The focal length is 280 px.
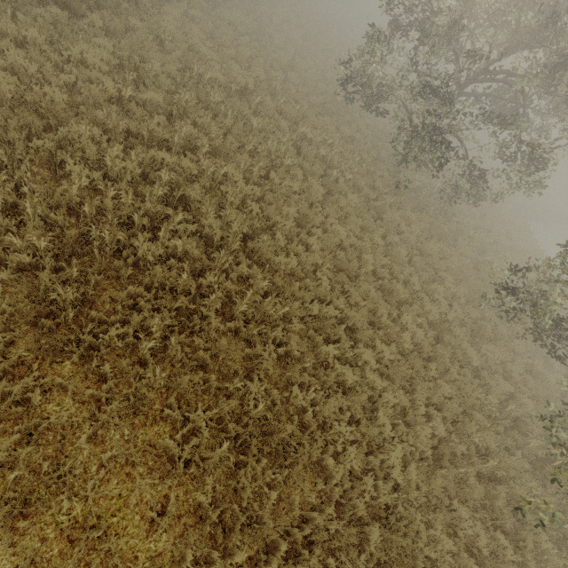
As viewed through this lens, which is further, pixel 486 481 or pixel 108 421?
pixel 486 481

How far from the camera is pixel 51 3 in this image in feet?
27.8

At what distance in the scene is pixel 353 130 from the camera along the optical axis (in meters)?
16.4

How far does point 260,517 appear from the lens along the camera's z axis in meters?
4.40

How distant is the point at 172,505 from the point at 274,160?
909 cm

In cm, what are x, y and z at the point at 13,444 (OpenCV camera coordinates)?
(-348, 206, 365)

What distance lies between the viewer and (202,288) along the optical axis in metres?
5.48

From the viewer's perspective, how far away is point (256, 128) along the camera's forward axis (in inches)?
415

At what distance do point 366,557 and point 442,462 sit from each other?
292 cm

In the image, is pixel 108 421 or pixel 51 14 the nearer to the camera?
pixel 108 421

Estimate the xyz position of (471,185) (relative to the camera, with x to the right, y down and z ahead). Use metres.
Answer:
(9.89, -5.21, 14.96)

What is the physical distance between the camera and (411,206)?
14.4m

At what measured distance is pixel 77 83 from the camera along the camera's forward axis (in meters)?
7.37

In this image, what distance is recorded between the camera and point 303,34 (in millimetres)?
23094

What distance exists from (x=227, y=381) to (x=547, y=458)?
991 centimetres

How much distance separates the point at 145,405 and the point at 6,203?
4325mm

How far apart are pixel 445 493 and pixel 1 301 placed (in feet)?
30.1

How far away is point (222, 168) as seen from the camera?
797 centimetres

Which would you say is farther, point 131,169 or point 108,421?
point 131,169

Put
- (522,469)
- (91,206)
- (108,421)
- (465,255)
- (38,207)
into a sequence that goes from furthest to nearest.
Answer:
(465,255)
(522,469)
(91,206)
(38,207)
(108,421)

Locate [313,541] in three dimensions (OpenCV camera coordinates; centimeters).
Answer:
(50, 432, 476)

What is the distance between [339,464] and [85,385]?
15.1 feet

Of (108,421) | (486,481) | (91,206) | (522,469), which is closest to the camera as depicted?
(108,421)
